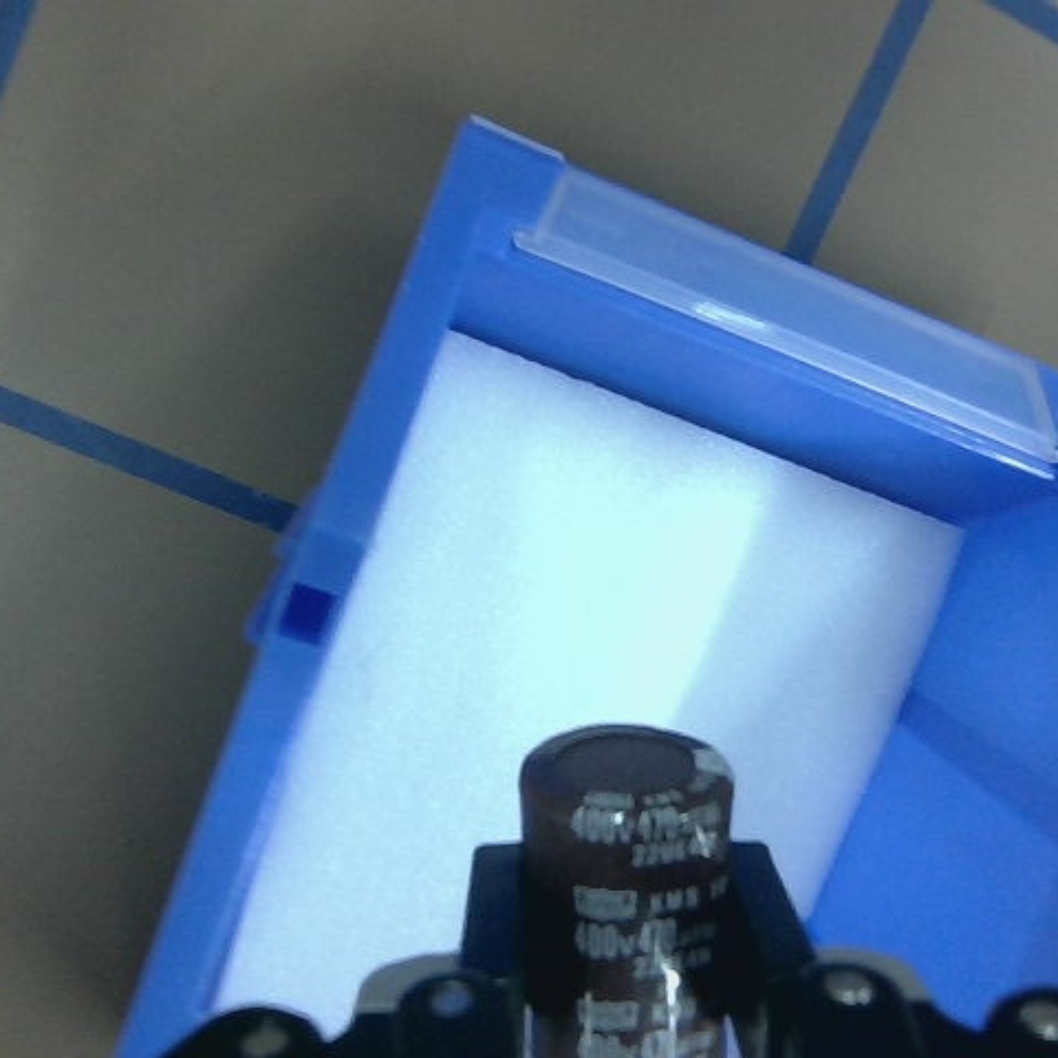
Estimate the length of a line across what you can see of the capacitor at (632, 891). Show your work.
Physical size ≈ 2.7 cm
Edges: (525, 891), (726, 891)
Apparent size = 726 - 525 = 201 px
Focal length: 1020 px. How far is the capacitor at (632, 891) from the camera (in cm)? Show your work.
Distance = focal length × physical size / apparent size = 1020 × 2.7 / 201 = 13.7 cm
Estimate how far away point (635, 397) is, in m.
0.317
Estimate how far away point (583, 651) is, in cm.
32.6
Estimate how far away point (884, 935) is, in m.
0.324
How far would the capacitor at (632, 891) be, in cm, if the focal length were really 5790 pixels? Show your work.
Distance = focal length × physical size / apparent size = 5790 × 2.7 / 201 = 77.8 cm
